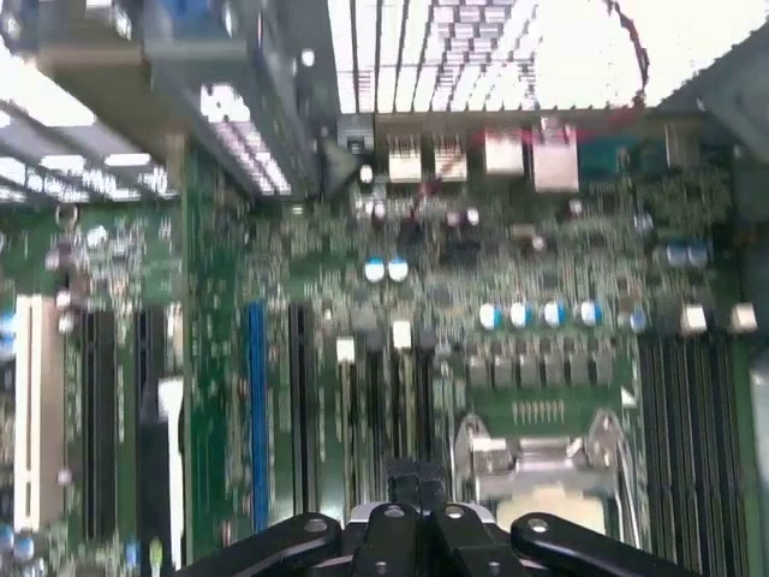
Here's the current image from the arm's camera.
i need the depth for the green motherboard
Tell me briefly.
Approximately 161 mm.

